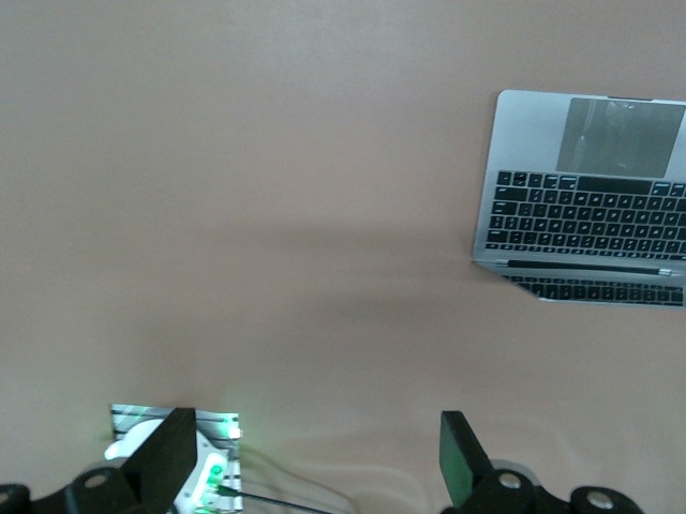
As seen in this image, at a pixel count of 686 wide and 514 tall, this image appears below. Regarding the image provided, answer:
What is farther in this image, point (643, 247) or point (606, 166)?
point (643, 247)

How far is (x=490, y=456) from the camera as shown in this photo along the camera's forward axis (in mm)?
655

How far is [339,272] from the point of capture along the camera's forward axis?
0.553 meters

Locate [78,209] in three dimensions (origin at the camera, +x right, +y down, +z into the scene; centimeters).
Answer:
(-34.1, -6.7, 52.5)

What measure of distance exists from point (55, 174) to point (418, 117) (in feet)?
1.478

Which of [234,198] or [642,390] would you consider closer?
[234,198]

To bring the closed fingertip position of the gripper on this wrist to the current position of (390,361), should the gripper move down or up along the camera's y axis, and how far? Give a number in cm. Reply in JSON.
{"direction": "down", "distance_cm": 8.1}

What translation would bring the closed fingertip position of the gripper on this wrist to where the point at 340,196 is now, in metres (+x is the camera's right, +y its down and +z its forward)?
(0.003, -0.144, 0.355)

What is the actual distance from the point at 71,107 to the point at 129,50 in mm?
99

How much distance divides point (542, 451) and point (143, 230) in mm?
677

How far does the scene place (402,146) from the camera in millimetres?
499

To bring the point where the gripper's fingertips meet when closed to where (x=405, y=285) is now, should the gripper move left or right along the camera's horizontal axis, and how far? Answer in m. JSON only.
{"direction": "right", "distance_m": 0.090}

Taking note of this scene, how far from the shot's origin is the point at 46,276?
55.6 cm

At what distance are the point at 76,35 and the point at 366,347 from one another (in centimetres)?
51.4

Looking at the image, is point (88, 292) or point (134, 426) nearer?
point (88, 292)

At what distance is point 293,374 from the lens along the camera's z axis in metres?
0.606

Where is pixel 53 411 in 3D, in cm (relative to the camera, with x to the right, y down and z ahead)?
(-45.0, 23.0, 63.1)

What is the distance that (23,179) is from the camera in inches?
20.18

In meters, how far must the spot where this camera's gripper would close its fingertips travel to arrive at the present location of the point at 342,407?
0.487

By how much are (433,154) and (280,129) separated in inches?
7.33

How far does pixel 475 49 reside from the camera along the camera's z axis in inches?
18.22

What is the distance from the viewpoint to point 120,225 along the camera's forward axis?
532 mm

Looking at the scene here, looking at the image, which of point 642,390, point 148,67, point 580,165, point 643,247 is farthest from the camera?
point 642,390

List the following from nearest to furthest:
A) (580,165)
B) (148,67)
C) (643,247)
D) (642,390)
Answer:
(148,67) < (580,165) < (643,247) < (642,390)

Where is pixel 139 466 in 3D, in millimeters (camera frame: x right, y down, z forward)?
(-57, 57, 114)

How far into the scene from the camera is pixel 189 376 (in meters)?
0.608

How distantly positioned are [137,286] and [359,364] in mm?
326
